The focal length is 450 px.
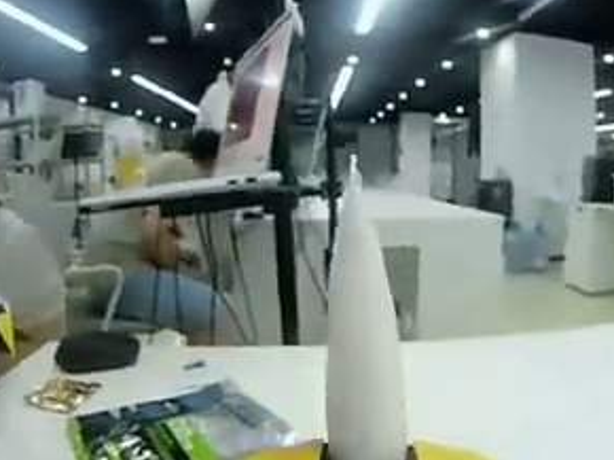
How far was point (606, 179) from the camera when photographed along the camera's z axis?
2.914 m

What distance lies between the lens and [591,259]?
9.340 ft

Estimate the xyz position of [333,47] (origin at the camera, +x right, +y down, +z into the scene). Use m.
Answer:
(0.257, -2.103, 4.880)

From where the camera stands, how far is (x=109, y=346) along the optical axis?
0.433 m

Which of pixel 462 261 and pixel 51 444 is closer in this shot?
pixel 51 444

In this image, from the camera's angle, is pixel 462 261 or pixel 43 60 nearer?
pixel 462 261

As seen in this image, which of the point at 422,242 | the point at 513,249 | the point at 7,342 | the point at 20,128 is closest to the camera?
the point at 7,342

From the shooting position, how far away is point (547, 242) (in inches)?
149.90

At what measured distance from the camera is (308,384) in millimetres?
395

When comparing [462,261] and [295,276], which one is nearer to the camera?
[295,276]

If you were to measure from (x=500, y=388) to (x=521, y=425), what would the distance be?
0.210 feet

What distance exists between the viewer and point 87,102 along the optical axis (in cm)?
532.9

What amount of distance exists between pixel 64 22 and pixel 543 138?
16.989 ft

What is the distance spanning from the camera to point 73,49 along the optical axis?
15.288 ft

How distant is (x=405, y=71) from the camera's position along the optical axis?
186.07 inches

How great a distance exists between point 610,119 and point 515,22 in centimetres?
172.7

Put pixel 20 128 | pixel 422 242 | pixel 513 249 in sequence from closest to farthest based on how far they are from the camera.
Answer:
pixel 422 242, pixel 513 249, pixel 20 128

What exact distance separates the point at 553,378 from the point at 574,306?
2871 mm

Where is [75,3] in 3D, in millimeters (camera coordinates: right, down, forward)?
(-2360, -2219, 3598)

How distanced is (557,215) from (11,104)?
6.219 metres

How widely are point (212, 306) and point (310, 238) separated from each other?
32.57 inches

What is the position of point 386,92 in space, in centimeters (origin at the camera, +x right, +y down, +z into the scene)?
(85.3, -154.4, 478.7)

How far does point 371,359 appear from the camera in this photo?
0.100 metres
